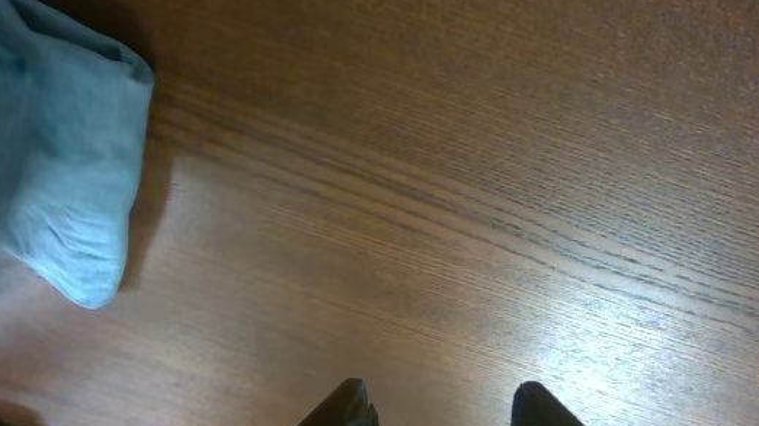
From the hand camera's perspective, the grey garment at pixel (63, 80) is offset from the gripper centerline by 1.8 inches up.
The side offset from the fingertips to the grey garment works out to 6.9 inches to the left.
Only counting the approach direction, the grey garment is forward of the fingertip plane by 6.0 inches.
